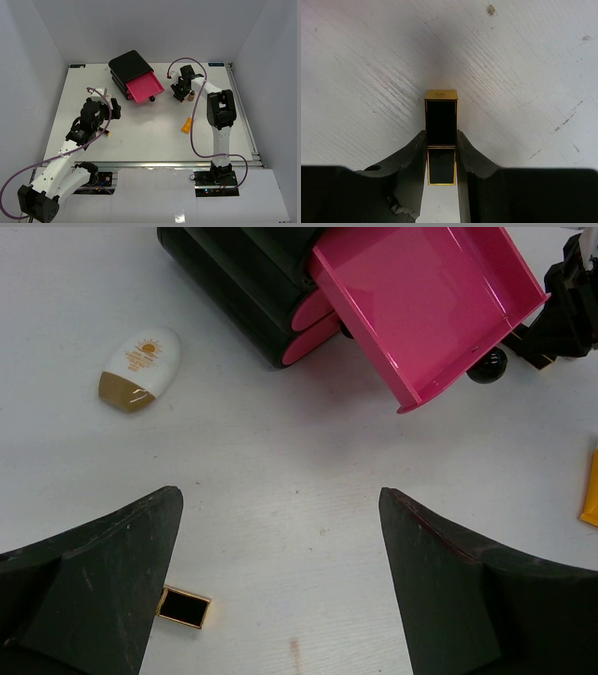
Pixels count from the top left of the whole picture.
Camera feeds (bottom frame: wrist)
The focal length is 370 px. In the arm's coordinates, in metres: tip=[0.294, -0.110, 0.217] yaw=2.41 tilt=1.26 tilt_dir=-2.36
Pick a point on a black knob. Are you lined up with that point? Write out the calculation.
Black knob: pixel (486, 367)
Spot straight below the gripper: (246, 550)
Gap right in the picture ≈ 0.174 m
Gap up in the picture ≈ 0.131 m
Picture right, in the arm's axes = (cos(yaw), sin(yaw)) = (cos(2.41), sin(2.41)) = (-0.744, 0.668)
Picture up, in the arm's axes = (-sin(yaw), cos(yaw)) = (-0.668, -0.744)
Move = gap right × picture right + gap up × picture up = 0.174 × (-0.744, 0.668) + 0.131 × (-0.668, -0.744) = (-0.217, 0.019) m
Target = tip + move = (0.294, -0.110) + (-0.217, 0.019) = (0.077, -0.091) m
Distance to move = √((-0.217)² + 0.019²) = 0.218 m
Lined up (within 0.02 m)? 0.218 ≥ 0.02, so no
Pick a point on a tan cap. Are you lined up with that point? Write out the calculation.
Tan cap: pixel (125, 393)
Spot straight below the gripper: (246, 550)
Gap right in the picture ≈ -0.121 m
Gap up in the picture ≈ 0.135 m
Picture right, in the arm's axes = (cos(yaw), sin(yaw)) = (cos(2.41), sin(2.41)) = (-0.744, 0.668)
Picture up, in the arm's axes = (-sin(yaw), cos(yaw)) = (-0.668, -0.744)
Move = gap right × picture right + gap up × picture up = -0.121 × (-0.744, 0.668) + 0.135 × (-0.668, -0.744) = (0.000, -0.181) m
Target = tip + move = (0.294, -0.110) + (0.000, -0.181) = (0.294, -0.291) m
Distance to move = √(0.000² + (-0.181)²) = 0.181 m
Lined up (within 0.02 m)? 0.181 ≥ 0.02, so no
